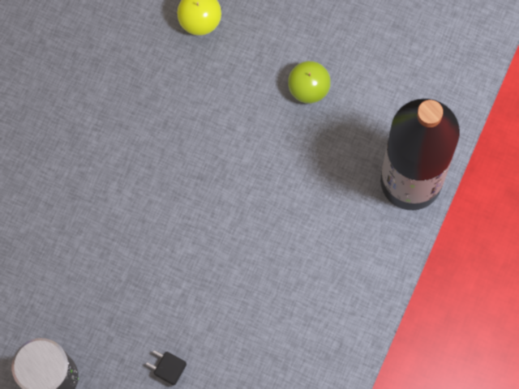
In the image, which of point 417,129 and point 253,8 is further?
point 253,8

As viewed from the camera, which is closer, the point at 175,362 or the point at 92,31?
the point at 175,362

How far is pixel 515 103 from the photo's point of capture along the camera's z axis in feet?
9.565

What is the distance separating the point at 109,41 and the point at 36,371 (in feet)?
1.699

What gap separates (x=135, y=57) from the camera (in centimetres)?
221.5

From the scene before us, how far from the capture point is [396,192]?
208.4 cm

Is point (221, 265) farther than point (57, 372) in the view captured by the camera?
Yes

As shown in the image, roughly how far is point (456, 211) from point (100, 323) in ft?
3.170

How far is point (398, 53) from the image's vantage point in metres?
2.208

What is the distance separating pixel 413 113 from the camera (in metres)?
1.894

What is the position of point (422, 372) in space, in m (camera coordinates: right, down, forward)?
(0.298, 0.326, 2.783)

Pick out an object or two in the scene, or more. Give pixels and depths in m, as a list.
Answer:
- charger [169,367]: 2.080 m
- can [44,366]: 1.988 m

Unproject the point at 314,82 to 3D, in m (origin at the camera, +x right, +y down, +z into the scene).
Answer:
(0.077, -0.158, 2.142)

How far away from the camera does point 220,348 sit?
2.100m

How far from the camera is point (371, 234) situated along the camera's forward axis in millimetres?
2138

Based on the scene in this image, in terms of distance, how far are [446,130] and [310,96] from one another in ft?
1.001

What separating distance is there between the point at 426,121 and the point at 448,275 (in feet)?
3.331

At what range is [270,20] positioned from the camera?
2.226 meters
